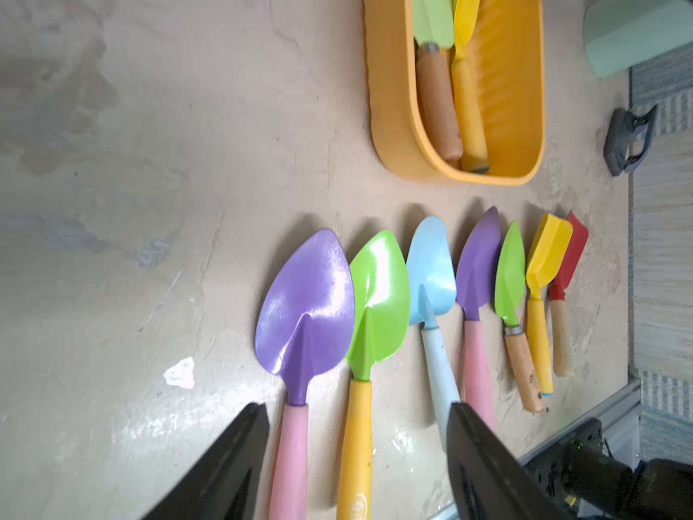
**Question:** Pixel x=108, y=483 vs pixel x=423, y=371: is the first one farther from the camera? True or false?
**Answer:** false

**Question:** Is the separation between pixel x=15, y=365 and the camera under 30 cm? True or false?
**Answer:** true

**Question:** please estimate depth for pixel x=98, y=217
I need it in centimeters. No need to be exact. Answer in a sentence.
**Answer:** The z-distance from the camera to pixel x=98, y=217 is 16 cm.

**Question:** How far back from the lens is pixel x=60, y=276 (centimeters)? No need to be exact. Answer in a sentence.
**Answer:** Seen from the camera, pixel x=60, y=276 lies at a depth of 15 cm.

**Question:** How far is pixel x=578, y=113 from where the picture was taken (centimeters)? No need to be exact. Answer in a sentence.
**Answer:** The camera is separated from pixel x=578, y=113 by 42 cm.

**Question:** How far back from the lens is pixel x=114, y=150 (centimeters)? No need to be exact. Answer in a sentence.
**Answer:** Pixel x=114, y=150 sits 16 cm from the camera.

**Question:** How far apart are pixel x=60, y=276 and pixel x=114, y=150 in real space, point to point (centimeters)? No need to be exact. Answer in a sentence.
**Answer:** Going straight from pixel x=60, y=276 to pixel x=114, y=150 covers 7 cm.

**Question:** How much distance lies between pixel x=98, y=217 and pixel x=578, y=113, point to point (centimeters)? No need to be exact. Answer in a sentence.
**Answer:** Between pixel x=98, y=217 and pixel x=578, y=113, the distance is 58 cm.

